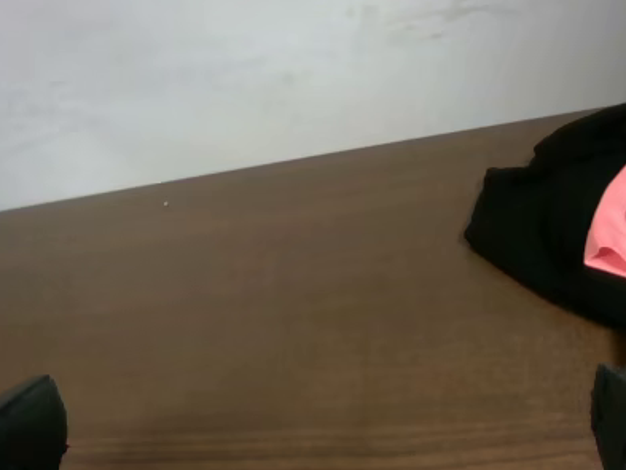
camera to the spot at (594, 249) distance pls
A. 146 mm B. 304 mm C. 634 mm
B
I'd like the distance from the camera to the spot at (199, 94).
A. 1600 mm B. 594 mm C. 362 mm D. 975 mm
B
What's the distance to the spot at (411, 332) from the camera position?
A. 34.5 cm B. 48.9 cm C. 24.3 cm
A
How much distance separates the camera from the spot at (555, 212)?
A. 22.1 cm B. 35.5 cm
B
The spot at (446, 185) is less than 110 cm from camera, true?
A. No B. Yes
B
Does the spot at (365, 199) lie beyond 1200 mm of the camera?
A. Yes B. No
B
